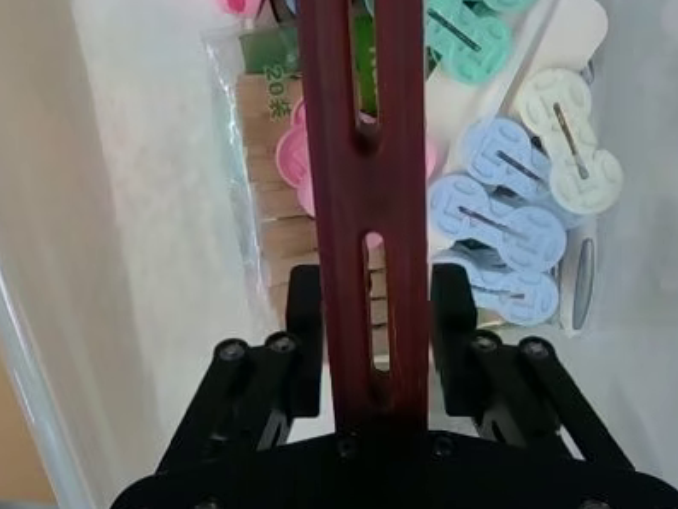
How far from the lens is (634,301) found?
314mm

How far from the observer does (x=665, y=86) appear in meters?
0.258

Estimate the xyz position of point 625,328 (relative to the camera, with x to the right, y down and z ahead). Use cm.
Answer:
(13.7, 3.5, 32.2)

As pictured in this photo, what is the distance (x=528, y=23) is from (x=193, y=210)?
16.8 centimetres

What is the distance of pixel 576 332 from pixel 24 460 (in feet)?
1.327

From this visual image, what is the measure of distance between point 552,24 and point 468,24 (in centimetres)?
3.3

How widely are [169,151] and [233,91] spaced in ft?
0.160

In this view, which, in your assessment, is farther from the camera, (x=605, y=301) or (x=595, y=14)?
(x=605, y=301)

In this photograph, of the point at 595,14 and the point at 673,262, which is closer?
the point at 595,14

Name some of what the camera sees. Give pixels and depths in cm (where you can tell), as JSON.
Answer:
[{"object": "bar", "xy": [344, 65]}, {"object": "clips", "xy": [506, 168], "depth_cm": 25.3}]

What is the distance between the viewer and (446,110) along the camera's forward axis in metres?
0.248

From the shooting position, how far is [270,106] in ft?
0.832

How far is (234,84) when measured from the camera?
0.263 meters

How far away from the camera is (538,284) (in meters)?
0.269

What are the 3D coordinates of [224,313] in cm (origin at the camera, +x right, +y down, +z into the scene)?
(-5.7, 2.9, 33.7)

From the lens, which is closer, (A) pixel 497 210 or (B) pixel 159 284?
(A) pixel 497 210

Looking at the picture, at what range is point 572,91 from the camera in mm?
242

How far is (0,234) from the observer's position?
6.14 inches
